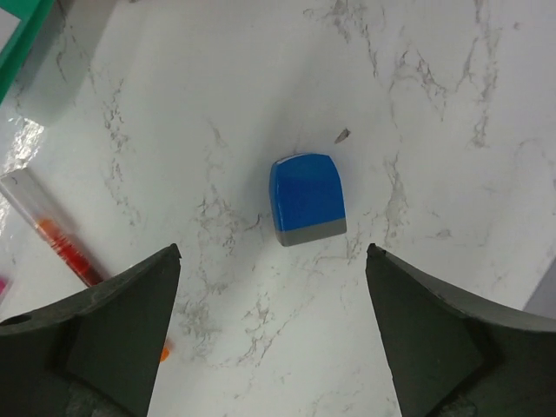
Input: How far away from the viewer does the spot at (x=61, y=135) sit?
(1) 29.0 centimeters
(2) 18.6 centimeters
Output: (2)
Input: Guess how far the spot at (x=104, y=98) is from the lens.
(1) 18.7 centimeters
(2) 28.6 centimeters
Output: (1)
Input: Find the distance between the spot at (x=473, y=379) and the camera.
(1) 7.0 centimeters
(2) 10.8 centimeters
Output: (1)
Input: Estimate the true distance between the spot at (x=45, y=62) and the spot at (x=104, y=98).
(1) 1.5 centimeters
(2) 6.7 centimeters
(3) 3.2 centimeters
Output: (3)
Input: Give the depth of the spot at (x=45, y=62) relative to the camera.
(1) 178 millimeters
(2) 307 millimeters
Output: (1)
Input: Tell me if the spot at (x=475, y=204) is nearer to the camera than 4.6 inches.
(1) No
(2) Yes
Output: (1)
